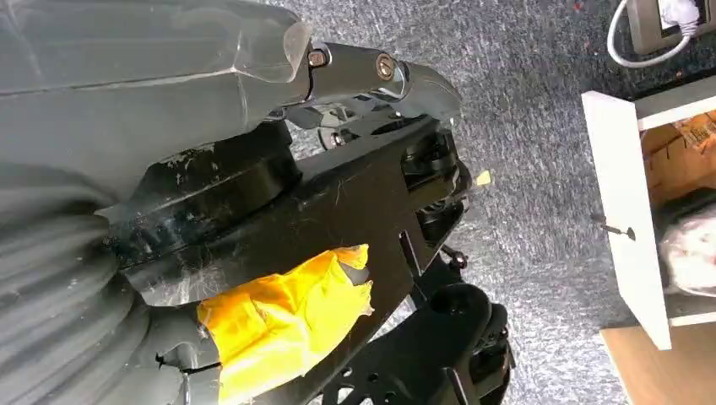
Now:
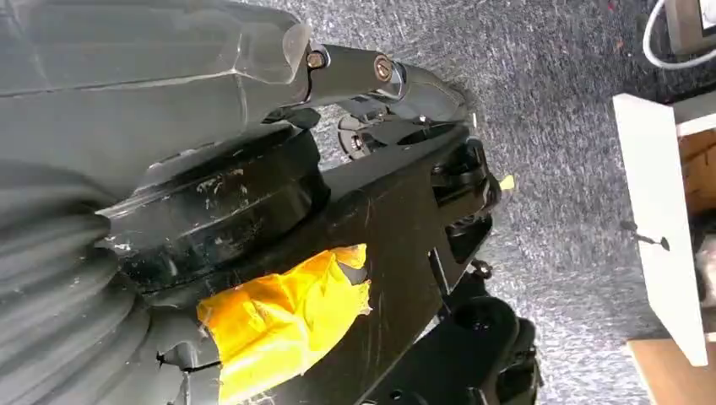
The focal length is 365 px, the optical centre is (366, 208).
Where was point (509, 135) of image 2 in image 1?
[485, 131]
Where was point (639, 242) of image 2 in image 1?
[609, 233]
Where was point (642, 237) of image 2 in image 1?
[610, 228]
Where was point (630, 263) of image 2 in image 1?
[600, 254]
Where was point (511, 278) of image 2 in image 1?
[489, 271]
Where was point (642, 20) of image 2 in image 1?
[606, 21]
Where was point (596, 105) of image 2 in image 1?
[566, 101]
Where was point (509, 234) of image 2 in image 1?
[486, 228]
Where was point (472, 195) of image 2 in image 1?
[441, 180]
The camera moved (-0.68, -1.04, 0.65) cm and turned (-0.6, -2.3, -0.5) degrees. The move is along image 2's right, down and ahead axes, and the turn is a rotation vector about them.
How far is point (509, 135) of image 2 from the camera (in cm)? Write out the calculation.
In image 1: (485, 131)
Lens distortion: small
Corrected for the turn = (485, 131) rotated by (0.6, 2.3, 0.5) degrees = (502, 127)
Disparity in y = 127 - 135 = -8 px, too small to triangulate
Depth by eye ≈ 44.2 cm
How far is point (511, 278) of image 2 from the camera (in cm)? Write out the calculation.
In image 1: (489, 271)
Lens distortion: small
Corrected for the turn = (489, 271) rotated by (0.6, 2.3, 0.5) degrees = (505, 269)
Disparity in y = 269 - 278 = -9 px, too small to triangulate
Depth by eye ≈ 51.1 cm
